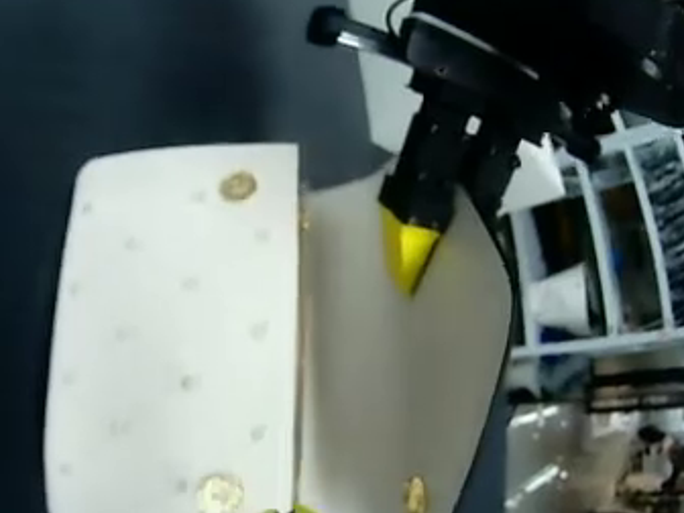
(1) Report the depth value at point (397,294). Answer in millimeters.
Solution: I'd say 204 millimeters.
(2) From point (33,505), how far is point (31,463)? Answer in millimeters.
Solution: Approximately 26 millimeters.
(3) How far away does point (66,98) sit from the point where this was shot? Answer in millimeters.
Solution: About 250 millimeters from the camera.
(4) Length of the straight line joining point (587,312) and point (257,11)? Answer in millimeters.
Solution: The distance is about 2385 millimeters.
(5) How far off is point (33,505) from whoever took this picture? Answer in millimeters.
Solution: Depth: 165 millimeters.
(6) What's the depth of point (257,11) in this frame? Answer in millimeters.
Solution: Approximately 428 millimeters.
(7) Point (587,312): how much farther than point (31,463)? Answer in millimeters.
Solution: 2025 millimeters more distance.
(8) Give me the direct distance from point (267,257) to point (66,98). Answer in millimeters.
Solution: Roughly 203 millimeters.
